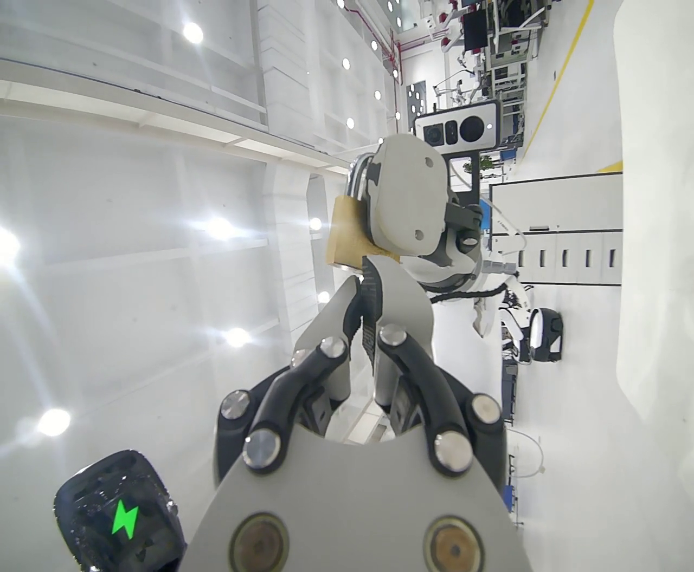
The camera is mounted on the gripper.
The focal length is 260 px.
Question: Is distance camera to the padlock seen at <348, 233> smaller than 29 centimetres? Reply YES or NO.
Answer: YES

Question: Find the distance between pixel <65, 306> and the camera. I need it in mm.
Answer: 2188 millimetres

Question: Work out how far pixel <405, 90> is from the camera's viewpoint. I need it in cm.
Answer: 605.6 centimetres

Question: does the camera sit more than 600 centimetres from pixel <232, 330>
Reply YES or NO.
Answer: NO

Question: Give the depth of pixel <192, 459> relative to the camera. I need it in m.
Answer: 3.051 metres

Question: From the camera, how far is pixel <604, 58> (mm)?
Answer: 1680 millimetres

